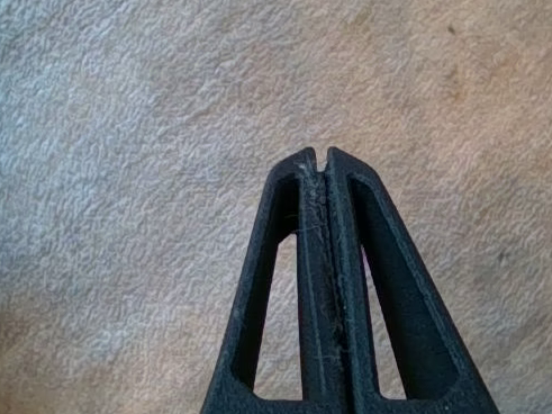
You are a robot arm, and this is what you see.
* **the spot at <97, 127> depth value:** 59.8 cm.
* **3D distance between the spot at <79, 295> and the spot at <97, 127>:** 14.0 cm.
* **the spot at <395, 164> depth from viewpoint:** 60.9 cm.
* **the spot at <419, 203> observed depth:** 61.0 cm.
